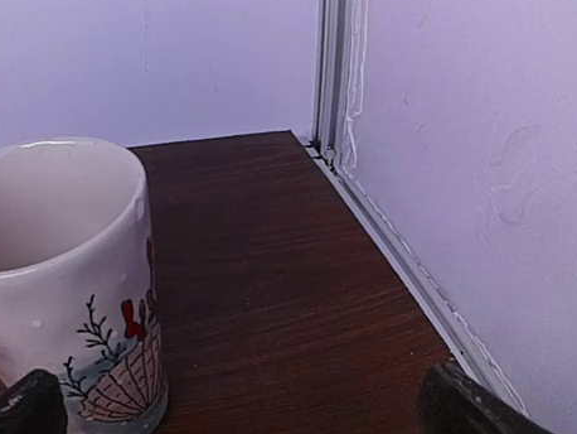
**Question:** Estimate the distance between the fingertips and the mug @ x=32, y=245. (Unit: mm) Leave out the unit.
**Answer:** 136

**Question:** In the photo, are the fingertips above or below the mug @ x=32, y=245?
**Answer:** below

